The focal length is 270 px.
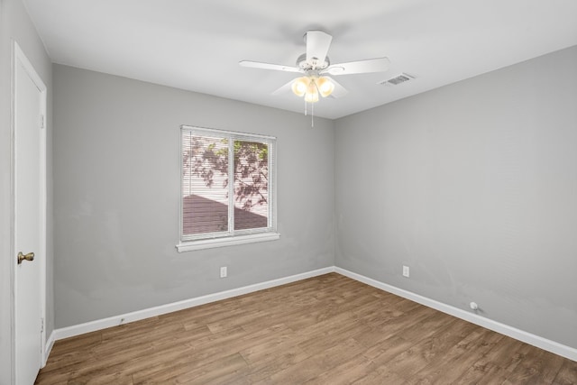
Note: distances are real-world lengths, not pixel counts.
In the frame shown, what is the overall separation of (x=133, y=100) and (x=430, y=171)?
343 centimetres

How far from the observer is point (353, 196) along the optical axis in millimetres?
4246

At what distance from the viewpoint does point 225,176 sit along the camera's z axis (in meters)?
3.56

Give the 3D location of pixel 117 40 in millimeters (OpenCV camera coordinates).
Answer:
(-1353, -1207, 2168)

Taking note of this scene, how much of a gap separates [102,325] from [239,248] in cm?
161

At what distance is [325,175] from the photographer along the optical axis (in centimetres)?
449

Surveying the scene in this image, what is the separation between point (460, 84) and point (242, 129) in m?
2.57

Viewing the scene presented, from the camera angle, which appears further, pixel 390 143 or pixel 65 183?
pixel 390 143

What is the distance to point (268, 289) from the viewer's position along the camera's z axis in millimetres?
3787

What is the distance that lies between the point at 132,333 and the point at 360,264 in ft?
9.88

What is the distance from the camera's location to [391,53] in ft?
7.81

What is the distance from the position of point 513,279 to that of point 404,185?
4.82 feet

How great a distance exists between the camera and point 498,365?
2184 millimetres

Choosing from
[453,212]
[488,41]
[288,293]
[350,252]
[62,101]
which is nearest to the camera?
[488,41]

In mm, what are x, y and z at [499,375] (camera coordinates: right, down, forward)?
(1591, 1383, 2068)

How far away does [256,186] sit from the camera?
3834 mm

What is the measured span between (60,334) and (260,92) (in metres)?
3.18

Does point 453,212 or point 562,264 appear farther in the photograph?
point 453,212

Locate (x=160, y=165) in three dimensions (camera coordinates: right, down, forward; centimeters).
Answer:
(-143, -30, 306)

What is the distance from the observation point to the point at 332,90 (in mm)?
2148

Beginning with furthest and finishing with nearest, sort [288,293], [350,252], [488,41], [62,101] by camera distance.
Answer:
[350,252] > [288,293] > [62,101] > [488,41]

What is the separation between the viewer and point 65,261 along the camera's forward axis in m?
2.58

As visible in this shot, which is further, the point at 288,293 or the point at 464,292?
the point at 288,293
